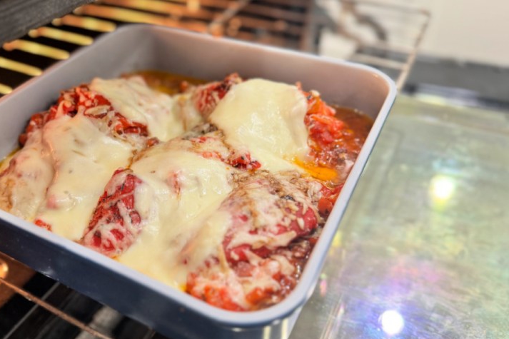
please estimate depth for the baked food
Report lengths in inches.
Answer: 17.8 inches
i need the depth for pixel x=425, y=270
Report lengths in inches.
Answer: 20.8 inches
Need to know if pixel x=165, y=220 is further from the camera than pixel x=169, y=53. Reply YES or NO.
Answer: NO
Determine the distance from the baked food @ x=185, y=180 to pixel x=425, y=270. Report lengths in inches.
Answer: 8.3 inches
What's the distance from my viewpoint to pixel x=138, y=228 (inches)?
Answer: 17.1 inches
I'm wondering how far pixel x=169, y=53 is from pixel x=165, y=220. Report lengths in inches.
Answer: 9.9 inches
